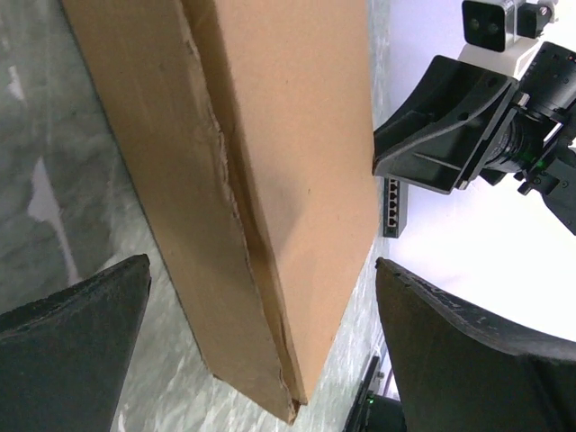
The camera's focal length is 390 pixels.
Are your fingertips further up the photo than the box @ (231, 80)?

No.

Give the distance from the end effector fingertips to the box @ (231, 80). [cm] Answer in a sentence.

The straight-line distance between the gripper tips and the box @ (231, 80) is 6.7 cm.

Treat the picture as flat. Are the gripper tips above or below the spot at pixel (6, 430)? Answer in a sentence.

The gripper tips appear above the spot at pixel (6, 430) in the picture.

